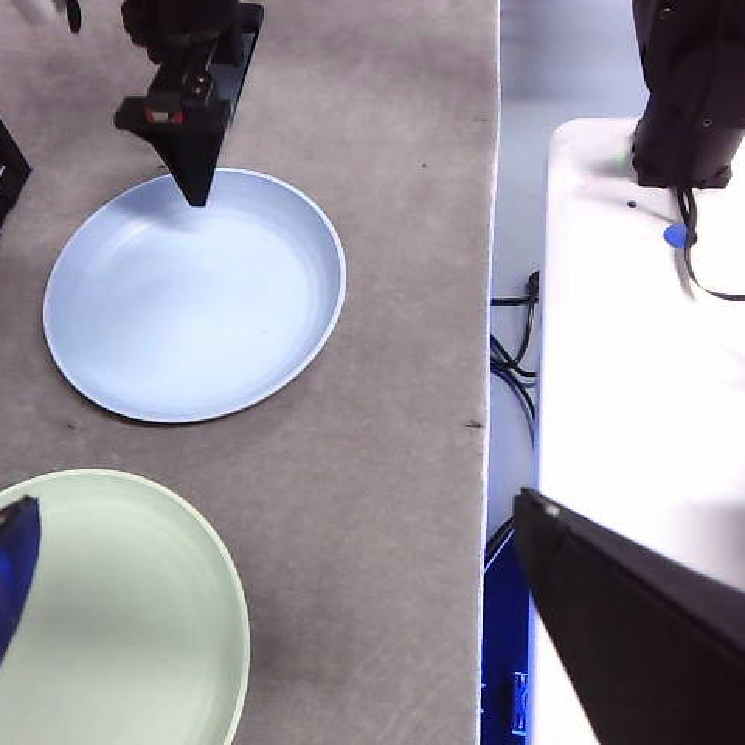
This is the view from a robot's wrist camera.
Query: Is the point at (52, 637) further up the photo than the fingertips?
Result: No.
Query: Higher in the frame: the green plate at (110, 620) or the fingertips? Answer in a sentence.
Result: The fingertips are higher in the frame.
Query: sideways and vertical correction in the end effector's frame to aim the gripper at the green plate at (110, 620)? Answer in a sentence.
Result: It's 9.1 cm to the left and 18.7 cm down in the gripper's frame.
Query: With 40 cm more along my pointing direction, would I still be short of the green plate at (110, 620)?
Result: no
